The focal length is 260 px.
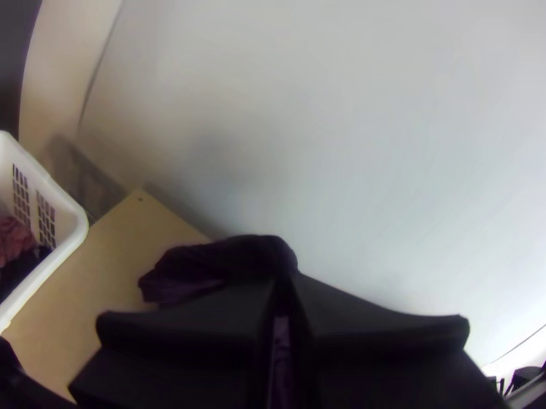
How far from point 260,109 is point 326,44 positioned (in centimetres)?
18.1

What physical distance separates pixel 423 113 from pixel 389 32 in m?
0.16

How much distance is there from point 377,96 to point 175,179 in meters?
0.49

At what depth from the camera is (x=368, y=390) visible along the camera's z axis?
0.03 metres

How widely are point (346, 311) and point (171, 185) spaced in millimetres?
640

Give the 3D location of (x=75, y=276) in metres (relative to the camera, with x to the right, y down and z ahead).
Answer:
(-0.296, 0.105, 0.298)

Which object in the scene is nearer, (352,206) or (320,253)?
(352,206)

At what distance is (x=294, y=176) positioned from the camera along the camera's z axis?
540mm

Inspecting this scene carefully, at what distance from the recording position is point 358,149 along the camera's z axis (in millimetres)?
479

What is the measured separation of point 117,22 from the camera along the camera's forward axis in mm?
459

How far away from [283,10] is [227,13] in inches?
4.44

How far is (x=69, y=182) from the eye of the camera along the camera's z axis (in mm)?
752

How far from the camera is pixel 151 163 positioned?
614mm

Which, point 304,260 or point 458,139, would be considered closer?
point 458,139

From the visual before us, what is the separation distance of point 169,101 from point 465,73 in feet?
2.02

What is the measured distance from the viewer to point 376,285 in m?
0.63

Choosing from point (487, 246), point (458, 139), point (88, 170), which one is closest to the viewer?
point (458, 139)

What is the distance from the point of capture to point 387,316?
5.0cm

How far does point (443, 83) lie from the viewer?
14.59 inches

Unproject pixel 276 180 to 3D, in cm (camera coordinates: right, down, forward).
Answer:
(0.7, -5.1, 55.5)

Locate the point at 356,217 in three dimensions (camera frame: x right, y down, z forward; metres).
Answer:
(0.181, 0.029, 0.550)

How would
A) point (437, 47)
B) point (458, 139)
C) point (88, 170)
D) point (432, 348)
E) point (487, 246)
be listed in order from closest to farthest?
point (432, 348) < point (437, 47) < point (458, 139) < point (487, 246) < point (88, 170)
